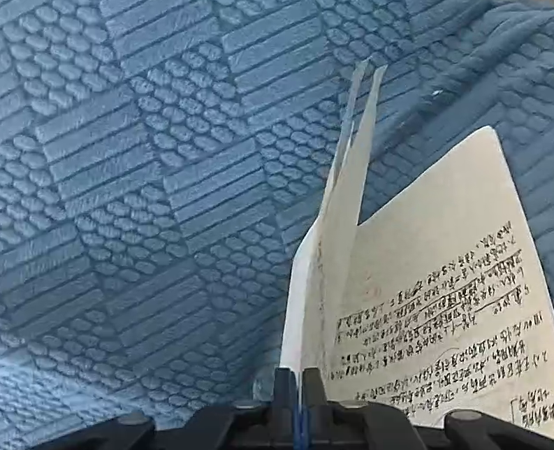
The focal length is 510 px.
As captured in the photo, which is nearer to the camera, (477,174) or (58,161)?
(477,174)

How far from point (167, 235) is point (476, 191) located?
0.627 feet

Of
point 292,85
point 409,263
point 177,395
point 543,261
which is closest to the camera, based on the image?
point 543,261

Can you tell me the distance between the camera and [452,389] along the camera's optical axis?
7.90 inches

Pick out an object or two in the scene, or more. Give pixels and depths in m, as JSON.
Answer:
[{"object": "printed sheet", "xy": [476, 314], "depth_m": 0.207}]

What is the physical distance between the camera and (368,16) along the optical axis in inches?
11.97

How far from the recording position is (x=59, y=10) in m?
0.26

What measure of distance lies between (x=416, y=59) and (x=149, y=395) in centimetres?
30.0

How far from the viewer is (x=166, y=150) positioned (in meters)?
0.31

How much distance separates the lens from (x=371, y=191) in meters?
0.30

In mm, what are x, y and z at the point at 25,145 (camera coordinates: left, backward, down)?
(148, -277, -48)

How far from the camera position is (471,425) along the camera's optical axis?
0.272ft

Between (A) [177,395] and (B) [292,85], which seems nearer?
(B) [292,85]

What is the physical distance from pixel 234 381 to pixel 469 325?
202mm

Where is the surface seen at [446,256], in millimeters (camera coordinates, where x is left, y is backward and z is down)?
(-79, -233, 14)

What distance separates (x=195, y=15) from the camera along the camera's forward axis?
0.921 feet

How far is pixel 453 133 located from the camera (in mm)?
259

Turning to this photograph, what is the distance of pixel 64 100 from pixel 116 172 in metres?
0.05
